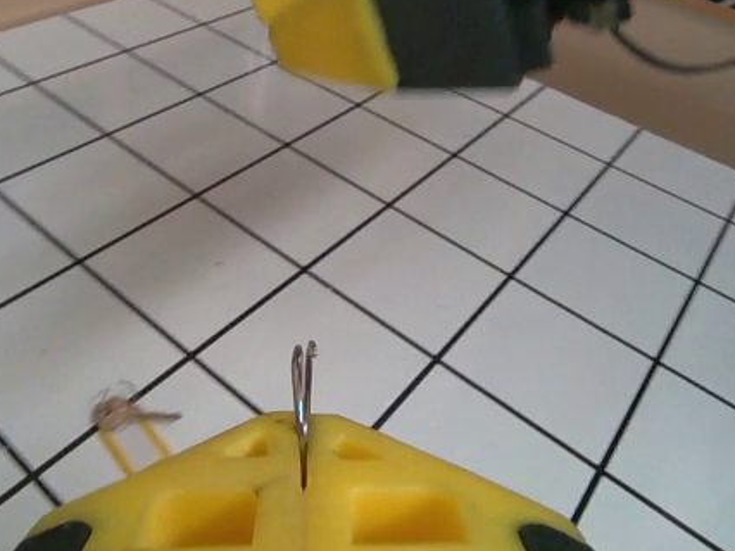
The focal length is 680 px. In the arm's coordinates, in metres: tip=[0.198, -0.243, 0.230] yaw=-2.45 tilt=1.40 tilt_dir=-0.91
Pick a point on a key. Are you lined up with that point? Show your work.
Key: at (130, 417)
Where the gripper would land if it went straight down: below the image
Offset right in the image ≈ -0.054 m
Offset up in the image ≈ 0.155 m
Image right, in the arm's axes = (cos(yaw), sin(yaw)) = (cos(-2.45), sin(-2.45)) = (-0.770, -0.638)
Image up, in the arm's axes = (-sin(yaw), cos(yaw)) = (0.638, -0.770)
Move = offset right × image right + offset up × image up = -0.054 × (-0.770, -0.638) + 0.155 × (0.638, -0.770) = (0.140, -0.085) m
New position = tip + move = (0.198, -0.243) + (0.140, -0.085) = (0.338, -0.328) m
Length of the move = √(0.140² + (-0.085)²) = 0.164 m
Lined up (within 0.02 m)? 0.164 ≥ 0.02, so no
